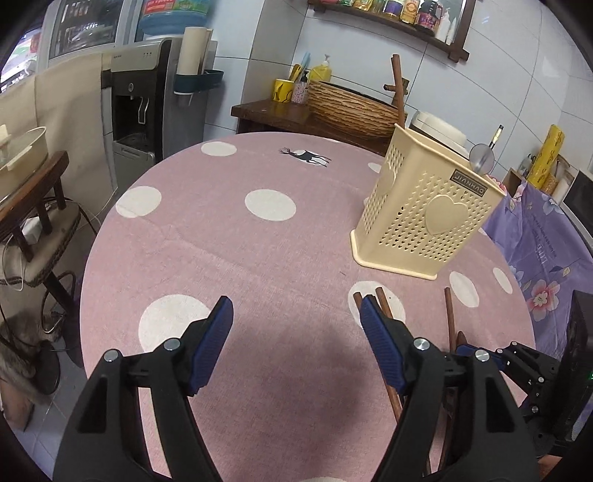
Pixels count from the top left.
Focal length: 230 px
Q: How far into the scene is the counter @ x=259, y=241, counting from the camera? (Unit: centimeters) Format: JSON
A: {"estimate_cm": 25.0}
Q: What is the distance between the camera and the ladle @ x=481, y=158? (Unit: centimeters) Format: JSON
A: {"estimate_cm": 19.8}
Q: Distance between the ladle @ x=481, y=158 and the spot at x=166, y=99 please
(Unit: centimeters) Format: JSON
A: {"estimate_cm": 81.7}
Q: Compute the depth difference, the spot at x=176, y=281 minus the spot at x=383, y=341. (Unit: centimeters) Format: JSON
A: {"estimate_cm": 10.4}
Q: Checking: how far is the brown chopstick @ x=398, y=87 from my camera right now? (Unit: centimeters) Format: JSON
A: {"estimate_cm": 17.4}
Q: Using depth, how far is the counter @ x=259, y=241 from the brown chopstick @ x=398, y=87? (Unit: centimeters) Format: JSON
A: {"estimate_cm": 22.4}
